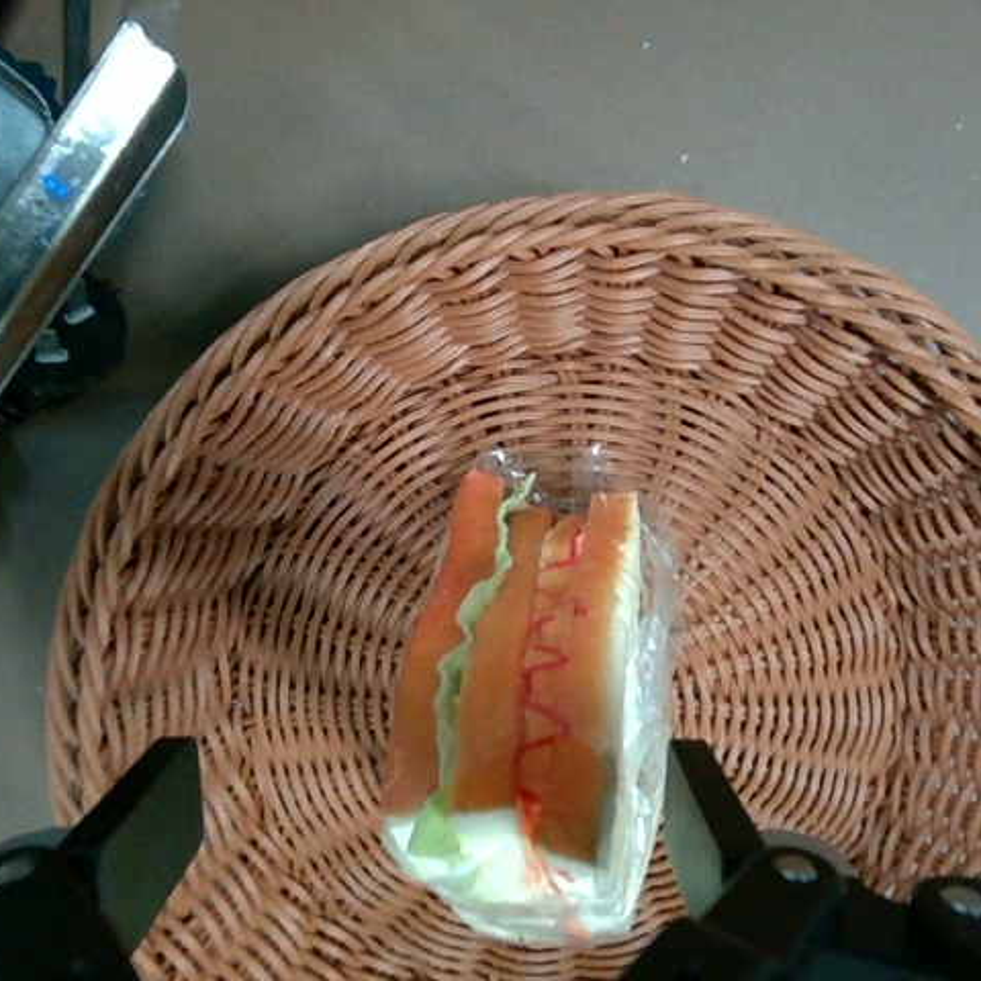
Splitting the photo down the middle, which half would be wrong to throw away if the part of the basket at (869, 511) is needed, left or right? right
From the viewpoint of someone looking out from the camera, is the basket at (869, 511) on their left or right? right
